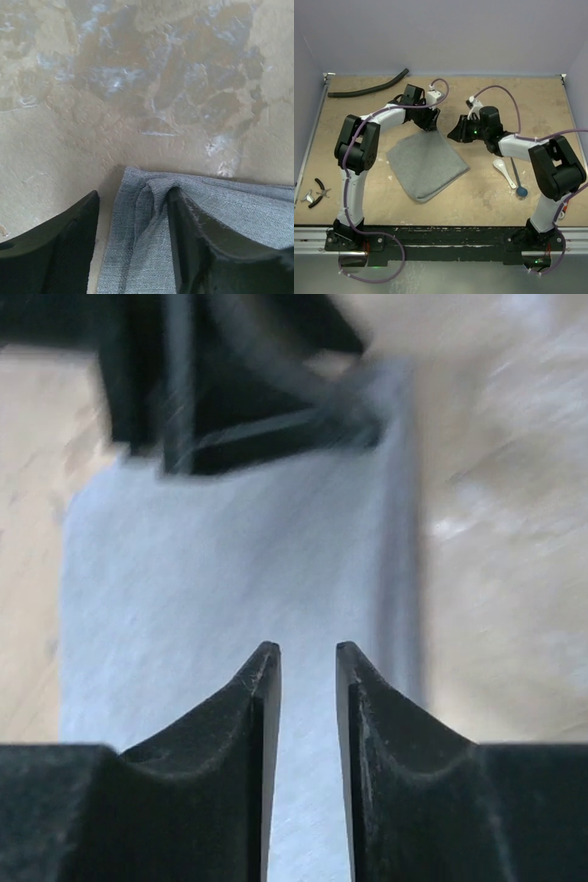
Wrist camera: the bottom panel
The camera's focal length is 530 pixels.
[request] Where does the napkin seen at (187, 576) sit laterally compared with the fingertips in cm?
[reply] Around 6.6 cm to the left.
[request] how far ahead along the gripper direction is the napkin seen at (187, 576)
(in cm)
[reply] About 10.7 cm.
